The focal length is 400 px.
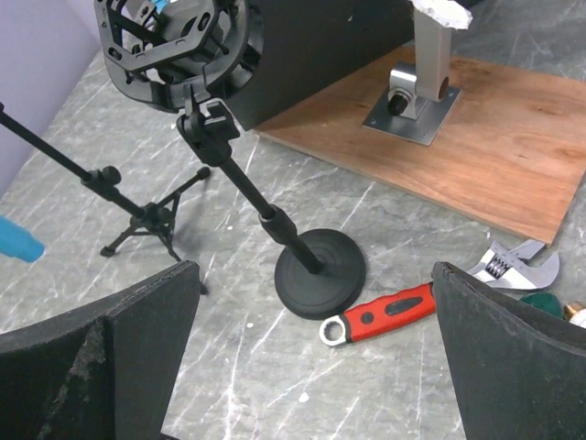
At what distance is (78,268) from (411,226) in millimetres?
495

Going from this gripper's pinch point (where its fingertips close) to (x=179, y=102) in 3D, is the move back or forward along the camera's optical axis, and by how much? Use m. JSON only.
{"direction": "forward", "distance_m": 0.116}

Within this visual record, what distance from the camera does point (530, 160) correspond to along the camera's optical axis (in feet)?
1.401

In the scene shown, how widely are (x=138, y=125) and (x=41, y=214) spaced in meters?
0.225

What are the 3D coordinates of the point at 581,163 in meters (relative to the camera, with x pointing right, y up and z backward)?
(0.315, 0.062, -0.404)

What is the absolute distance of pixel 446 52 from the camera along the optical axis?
0.407 metres

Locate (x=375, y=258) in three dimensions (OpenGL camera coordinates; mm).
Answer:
(97, -44, -457)

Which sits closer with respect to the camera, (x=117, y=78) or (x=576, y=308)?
(x=117, y=78)

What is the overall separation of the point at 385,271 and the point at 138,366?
368 mm

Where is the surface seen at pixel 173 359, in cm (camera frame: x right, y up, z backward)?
(-3.7, -4.4, -12.9)

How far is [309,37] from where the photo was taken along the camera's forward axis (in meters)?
0.457

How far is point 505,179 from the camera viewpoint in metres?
0.429

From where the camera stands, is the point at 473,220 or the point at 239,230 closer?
the point at 473,220

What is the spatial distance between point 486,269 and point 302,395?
232 mm

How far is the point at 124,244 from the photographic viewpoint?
61.4 centimetres

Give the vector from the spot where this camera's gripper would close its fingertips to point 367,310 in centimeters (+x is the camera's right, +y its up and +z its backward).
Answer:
(7.2, -7.8, -26.8)

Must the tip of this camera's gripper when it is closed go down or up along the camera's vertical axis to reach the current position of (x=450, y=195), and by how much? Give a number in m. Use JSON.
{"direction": "up", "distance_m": 0.046}

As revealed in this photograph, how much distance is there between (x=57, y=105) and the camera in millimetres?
911

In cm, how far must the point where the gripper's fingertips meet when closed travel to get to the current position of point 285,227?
21.3

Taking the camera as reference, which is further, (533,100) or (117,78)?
(533,100)

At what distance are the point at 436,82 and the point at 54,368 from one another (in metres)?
0.452

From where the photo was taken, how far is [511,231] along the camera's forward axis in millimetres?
405

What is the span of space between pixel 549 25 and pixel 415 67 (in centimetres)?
24.2

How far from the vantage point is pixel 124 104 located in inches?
31.10

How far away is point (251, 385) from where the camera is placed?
442 mm

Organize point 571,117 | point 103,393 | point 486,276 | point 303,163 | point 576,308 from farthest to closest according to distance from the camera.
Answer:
point 303,163
point 571,117
point 486,276
point 576,308
point 103,393

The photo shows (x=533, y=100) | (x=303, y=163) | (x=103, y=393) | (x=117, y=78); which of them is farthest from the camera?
(x=303, y=163)
